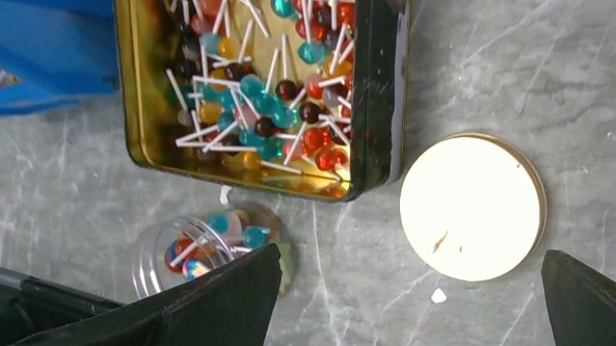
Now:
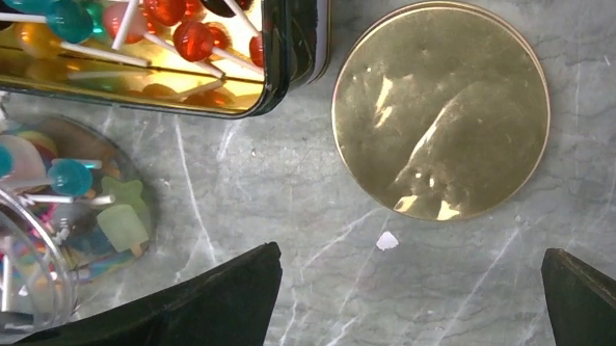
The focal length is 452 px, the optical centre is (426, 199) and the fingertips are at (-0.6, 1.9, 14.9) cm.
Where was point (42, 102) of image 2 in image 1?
[247, 193]
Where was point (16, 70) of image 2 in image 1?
[238, 175]
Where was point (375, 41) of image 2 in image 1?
[426, 157]
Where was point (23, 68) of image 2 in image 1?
[241, 174]
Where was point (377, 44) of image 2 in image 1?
[428, 158]
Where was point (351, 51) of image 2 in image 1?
[413, 163]
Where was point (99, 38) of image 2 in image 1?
[279, 158]
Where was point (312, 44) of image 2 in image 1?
[386, 160]
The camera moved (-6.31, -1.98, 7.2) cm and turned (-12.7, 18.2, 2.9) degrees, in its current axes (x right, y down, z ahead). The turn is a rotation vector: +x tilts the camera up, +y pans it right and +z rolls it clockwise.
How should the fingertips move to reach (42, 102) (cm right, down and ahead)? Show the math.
Same point in image 1: (247, 193)
Lens distortion: small
Without the rotation = (247, 193) rotated by (12.7, -18.2, -2.9) degrees = (37, 93)
Parallax in y = 93 - 102 = -9 px, too small to triangulate
Depth: about 19.0 cm
Right of the camera: about -16.4 cm
Down from the camera: about -4.1 cm
Offset = (right, down, depth) - fingertips = (-16.4, -4.1, 19.0) - (-0.6, 1.9, 14.9) = (-15.8, -6.0, 4.1) cm
Between the fingers? no
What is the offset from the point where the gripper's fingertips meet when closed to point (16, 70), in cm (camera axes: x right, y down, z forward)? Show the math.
Same point in image 1: (238, 175)
Lens distortion: small
Without the rotation = (238, 175) rotated by (12.7, -18.2, -2.9) degrees = (18, 70)
Parallax in x = 18 - 16 = 2 px, too small to triangulate
Depth: about 16.2 cm
Right of the camera: about -14.9 cm
Down from the camera: about -4.7 cm
Offset = (right, down, depth) - fingertips = (-14.9, -4.7, 16.2) - (-0.6, 1.9, 14.9) = (-14.3, -6.6, 1.3) cm
Between the fingers? no
